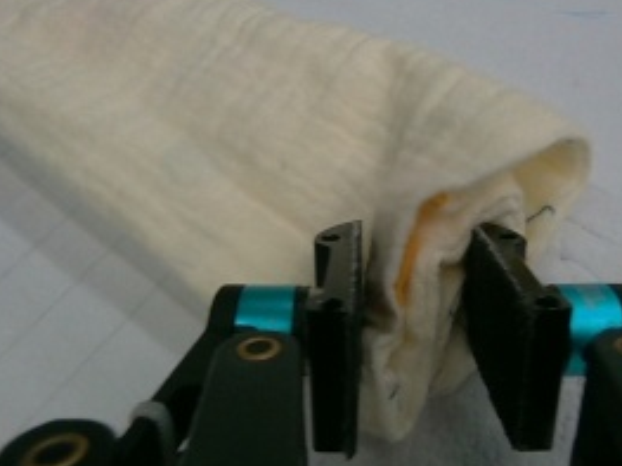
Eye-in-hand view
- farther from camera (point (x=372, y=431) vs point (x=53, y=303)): point (x=53, y=303)
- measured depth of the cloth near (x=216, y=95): 0.14 m
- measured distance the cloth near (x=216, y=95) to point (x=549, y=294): 0.10 m
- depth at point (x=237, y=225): 0.12 m
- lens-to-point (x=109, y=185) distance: 0.13 m
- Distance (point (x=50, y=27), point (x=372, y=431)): 0.16 m
